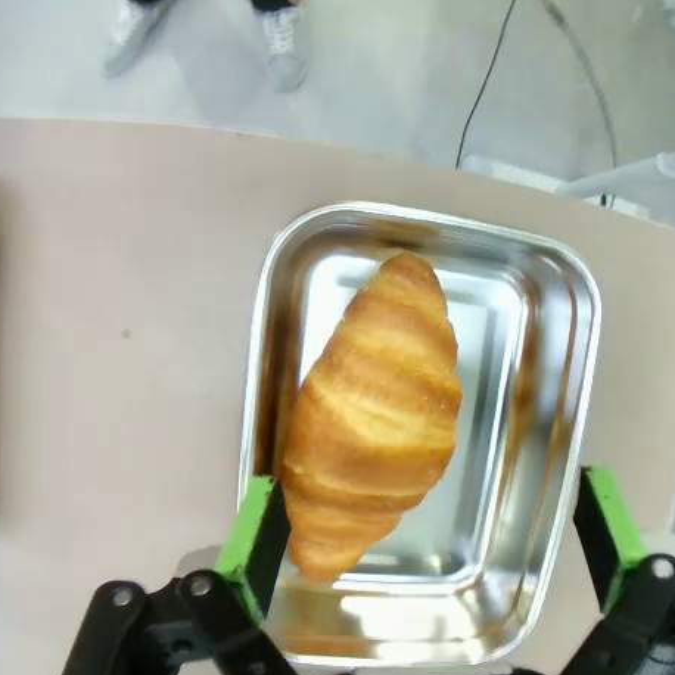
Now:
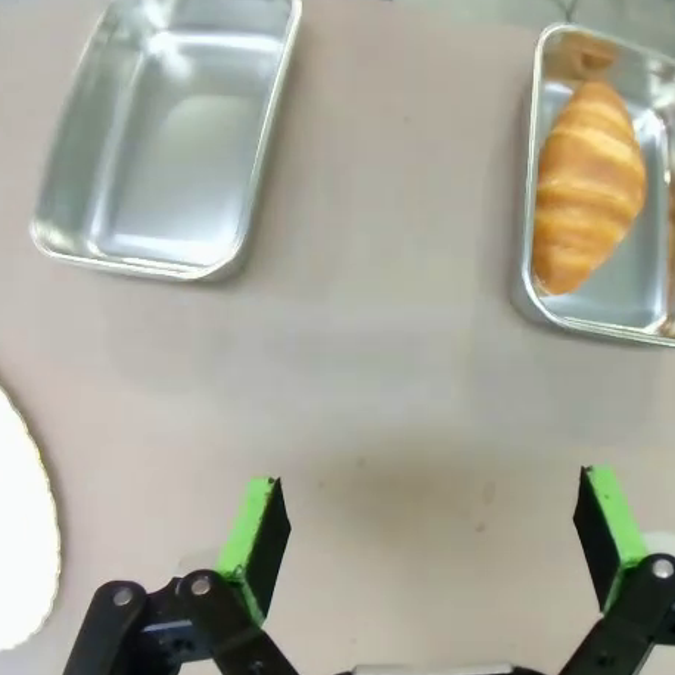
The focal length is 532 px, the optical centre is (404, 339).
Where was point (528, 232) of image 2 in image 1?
hidden
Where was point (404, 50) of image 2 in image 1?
[125, 211]
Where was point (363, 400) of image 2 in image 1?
hidden
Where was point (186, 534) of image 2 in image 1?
out of view
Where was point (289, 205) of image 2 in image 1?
[16, 447]
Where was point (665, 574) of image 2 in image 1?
on the gripper
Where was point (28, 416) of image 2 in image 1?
out of view
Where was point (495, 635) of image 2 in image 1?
out of view
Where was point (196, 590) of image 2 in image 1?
on the gripper
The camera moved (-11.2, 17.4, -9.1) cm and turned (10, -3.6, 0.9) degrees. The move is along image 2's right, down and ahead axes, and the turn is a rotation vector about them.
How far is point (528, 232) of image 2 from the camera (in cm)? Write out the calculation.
In image 1: hidden, so can't triangulate
Depth by eye ≈ 26.1 cm
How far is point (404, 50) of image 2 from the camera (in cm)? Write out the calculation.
In image 1: (125, 211)
Lens distortion: too large to triangulate
Depth by eye ≈ 31.7 cm
